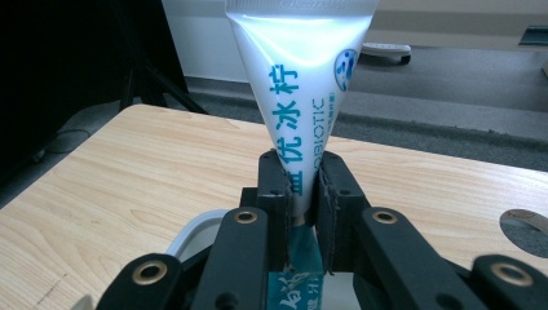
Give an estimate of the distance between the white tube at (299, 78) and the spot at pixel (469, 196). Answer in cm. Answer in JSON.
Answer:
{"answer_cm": 29.5}
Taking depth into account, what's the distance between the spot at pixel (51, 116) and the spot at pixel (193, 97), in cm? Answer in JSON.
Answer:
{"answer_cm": 66.6}
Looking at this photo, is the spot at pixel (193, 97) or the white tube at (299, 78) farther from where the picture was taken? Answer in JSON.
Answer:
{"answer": "spot at pixel (193, 97)"}
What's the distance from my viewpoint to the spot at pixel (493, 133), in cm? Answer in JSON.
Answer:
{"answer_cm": 117.6}
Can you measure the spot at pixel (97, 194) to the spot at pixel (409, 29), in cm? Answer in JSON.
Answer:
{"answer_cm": 120.2}
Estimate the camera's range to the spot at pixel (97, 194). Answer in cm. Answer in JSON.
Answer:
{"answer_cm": 33.5}
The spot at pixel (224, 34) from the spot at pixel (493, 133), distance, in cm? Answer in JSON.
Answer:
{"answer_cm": 128.2}
